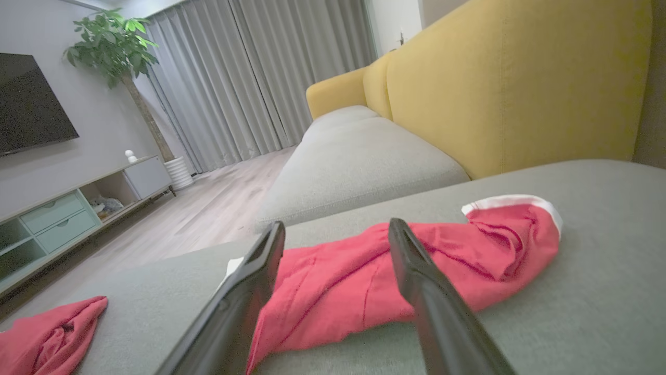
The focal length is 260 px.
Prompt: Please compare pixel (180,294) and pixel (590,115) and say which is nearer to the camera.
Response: pixel (180,294)

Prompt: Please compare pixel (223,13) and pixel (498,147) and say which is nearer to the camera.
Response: pixel (498,147)

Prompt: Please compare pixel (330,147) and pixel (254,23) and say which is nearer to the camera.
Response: pixel (330,147)

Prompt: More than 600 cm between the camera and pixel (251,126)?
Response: no

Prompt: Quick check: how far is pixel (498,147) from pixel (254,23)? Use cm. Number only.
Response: 356.0

